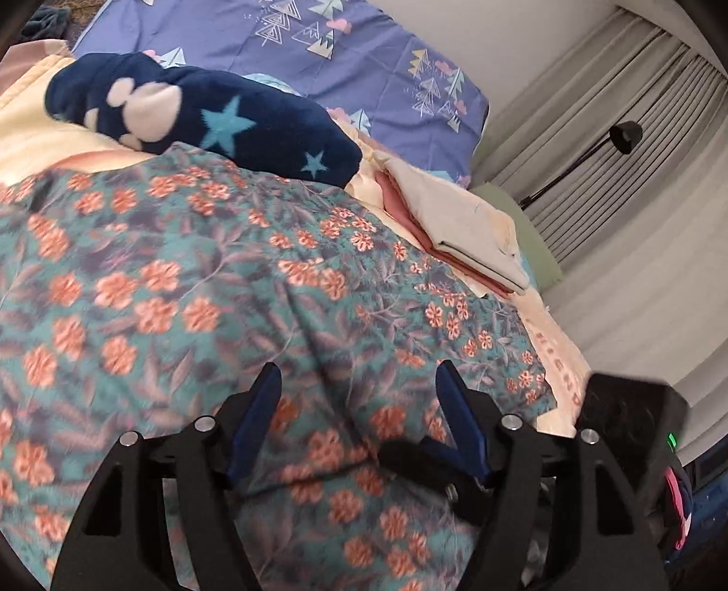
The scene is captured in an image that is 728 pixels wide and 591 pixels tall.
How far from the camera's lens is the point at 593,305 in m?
0.91

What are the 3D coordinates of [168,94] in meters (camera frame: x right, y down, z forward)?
(-0.176, -0.181, 0.164)

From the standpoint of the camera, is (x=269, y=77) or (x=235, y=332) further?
(x=269, y=77)

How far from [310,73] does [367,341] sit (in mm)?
841

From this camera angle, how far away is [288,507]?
96 millimetres

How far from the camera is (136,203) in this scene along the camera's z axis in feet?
0.41

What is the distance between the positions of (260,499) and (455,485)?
8.3 centimetres

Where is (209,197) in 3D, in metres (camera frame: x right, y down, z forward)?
(-0.105, -0.067, 0.166)

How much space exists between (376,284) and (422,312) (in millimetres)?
48

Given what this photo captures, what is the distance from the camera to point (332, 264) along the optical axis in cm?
20.5

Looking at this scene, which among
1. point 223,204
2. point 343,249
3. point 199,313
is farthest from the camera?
point 343,249

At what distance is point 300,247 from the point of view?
197 mm

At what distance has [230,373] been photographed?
0.12 metres

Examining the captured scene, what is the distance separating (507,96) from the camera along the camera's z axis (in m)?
1.16

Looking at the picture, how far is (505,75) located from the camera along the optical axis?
1.04 meters

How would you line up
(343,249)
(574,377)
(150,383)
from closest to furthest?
(150,383) → (343,249) → (574,377)

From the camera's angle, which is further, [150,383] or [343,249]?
[343,249]

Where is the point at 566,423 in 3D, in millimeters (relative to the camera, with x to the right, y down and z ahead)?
(290, 184, 305)

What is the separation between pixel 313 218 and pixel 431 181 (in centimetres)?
35.7

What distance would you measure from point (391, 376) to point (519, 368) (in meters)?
0.18

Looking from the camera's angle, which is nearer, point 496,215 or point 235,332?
point 235,332

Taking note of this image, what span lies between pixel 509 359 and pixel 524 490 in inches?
9.82

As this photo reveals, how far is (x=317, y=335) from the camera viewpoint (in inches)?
6.34
